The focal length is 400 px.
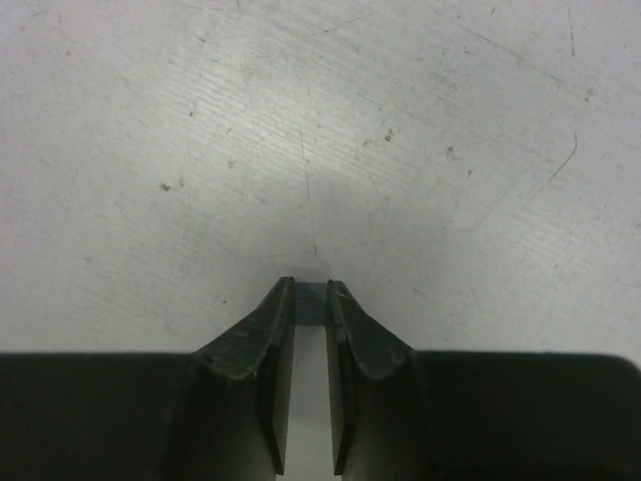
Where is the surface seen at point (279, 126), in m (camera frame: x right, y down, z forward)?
(-0.014, -0.041, 0.144)

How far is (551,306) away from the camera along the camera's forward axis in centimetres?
15.6

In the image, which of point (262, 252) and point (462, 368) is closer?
point (462, 368)

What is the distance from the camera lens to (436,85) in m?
0.145

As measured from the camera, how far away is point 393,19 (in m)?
0.142

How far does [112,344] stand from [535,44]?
0.196 meters

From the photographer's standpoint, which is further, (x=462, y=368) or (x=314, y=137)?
(x=314, y=137)

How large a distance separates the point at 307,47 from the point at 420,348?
0.121 meters

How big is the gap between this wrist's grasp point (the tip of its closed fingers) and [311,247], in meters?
0.016

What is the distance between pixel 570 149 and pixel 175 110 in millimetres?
149

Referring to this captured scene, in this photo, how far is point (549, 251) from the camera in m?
0.153

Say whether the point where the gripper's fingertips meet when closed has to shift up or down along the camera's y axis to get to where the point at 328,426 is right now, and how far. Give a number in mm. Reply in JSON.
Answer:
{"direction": "down", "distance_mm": 57}

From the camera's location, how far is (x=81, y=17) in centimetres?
13.8

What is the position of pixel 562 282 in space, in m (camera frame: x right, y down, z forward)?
(0.097, 0.017, 0.155)

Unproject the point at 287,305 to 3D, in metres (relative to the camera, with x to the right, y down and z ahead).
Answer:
(-0.009, 0.019, 0.116)

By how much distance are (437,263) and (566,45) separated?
9.4cm

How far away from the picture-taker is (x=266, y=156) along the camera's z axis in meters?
0.145

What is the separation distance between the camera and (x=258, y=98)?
143 mm

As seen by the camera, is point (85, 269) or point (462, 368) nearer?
point (462, 368)

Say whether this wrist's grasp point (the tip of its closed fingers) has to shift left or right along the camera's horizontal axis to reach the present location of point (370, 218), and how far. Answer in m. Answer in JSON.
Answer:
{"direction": "right", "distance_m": 0.022}

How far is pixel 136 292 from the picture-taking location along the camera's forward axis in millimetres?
149

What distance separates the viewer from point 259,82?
0.143 m

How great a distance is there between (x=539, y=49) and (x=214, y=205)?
13.4 cm

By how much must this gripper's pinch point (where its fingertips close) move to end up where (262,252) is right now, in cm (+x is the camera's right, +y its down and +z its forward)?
(-1.8, -1.4, 0.0)

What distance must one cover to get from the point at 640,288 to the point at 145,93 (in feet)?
0.673
